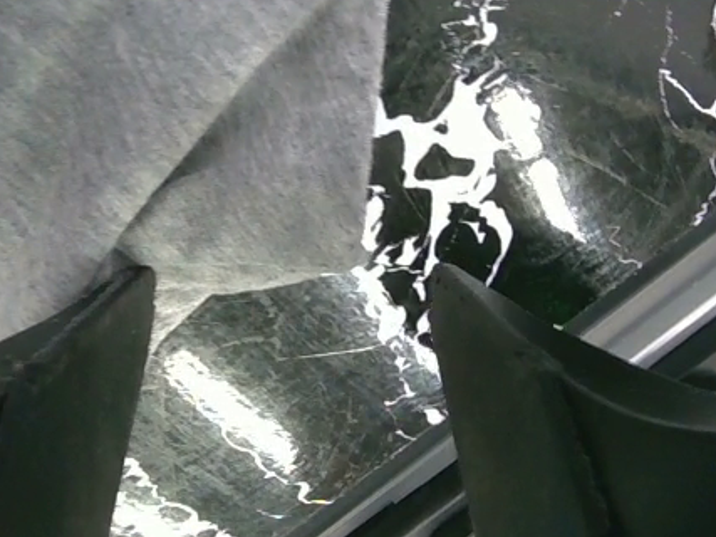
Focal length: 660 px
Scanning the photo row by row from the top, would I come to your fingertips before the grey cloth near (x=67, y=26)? no
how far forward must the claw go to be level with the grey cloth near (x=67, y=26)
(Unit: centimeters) roughly 1.8 cm
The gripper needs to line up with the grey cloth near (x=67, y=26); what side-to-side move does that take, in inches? left 1.5 in
